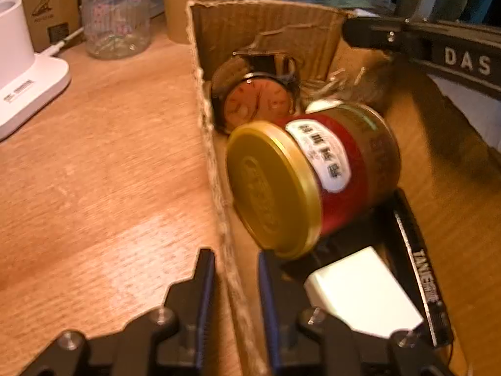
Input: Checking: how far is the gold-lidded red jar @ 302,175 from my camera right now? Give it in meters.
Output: 0.098 meters
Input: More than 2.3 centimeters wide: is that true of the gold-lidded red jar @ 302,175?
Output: yes
